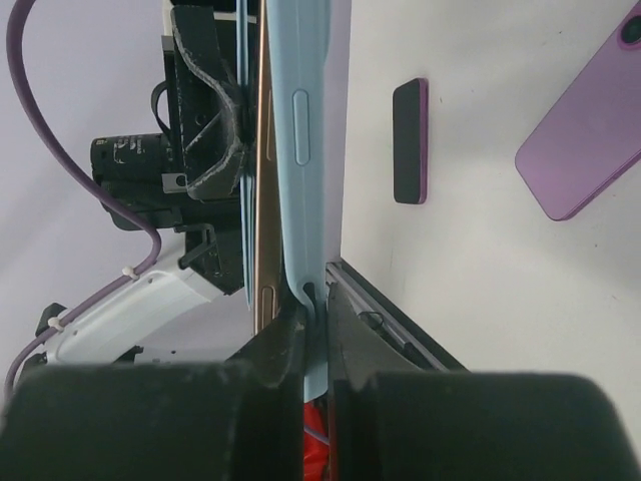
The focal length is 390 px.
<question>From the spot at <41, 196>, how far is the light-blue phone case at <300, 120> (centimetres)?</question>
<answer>70.1 cm</answer>
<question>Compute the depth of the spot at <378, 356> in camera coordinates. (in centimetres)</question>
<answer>8.0 cm</answer>
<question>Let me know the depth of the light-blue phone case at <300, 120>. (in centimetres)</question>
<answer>11.1 cm</answer>
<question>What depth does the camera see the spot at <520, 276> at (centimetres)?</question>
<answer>32.9 cm</answer>
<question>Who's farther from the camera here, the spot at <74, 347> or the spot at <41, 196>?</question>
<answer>the spot at <41, 196></answer>
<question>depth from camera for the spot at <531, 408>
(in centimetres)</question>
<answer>3.1 cm</answer>
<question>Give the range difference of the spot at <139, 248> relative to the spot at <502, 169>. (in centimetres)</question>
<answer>37.1 cm</answer>
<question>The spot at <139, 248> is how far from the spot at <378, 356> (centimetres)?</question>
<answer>72.0 cm</answer>
